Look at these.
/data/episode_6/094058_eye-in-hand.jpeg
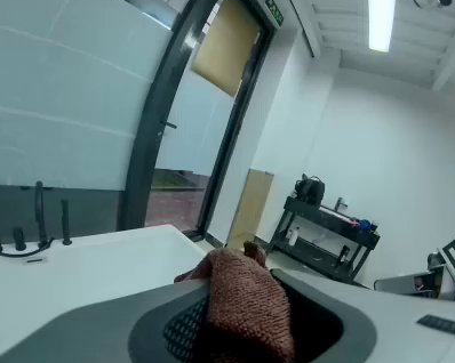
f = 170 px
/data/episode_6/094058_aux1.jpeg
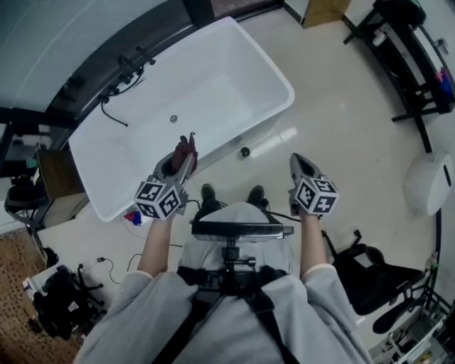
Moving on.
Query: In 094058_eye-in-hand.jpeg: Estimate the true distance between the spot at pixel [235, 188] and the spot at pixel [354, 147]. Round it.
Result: about 1.5m
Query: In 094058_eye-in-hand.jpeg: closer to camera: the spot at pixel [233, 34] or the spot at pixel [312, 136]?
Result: the spot at pixel [233, 34]
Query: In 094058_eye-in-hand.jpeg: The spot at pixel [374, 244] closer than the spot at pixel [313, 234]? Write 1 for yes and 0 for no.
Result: 1
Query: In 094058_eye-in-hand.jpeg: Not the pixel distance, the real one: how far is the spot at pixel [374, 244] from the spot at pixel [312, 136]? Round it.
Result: about 1.3m
